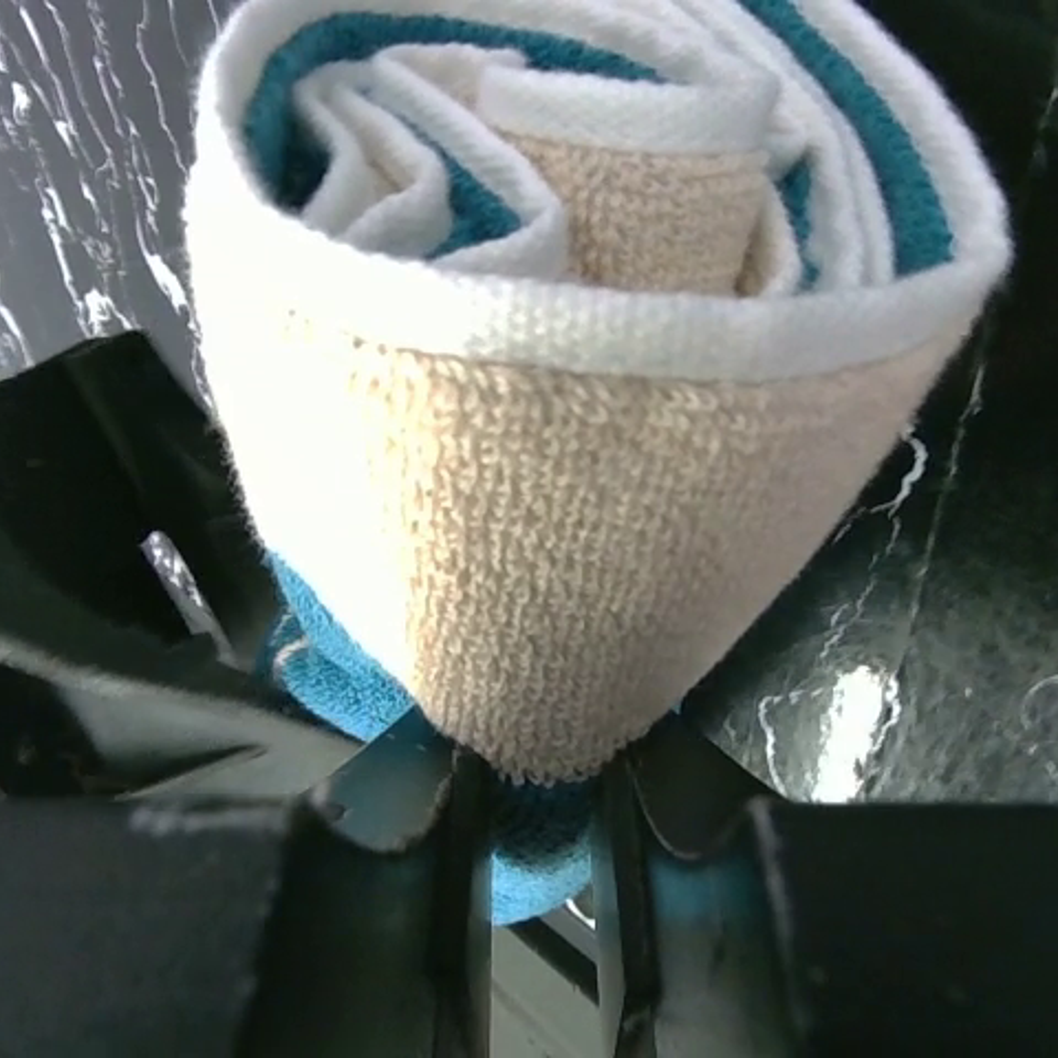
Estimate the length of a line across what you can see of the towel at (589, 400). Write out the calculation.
Actual size ≈ 6.7 cm
Endpoints: (197, 122), (810, 556)
Apparent size = √((810 - 197)² + (556 - 122)²) = 751 px
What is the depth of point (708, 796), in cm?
7.9
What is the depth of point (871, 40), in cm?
8.3
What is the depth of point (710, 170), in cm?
7.5
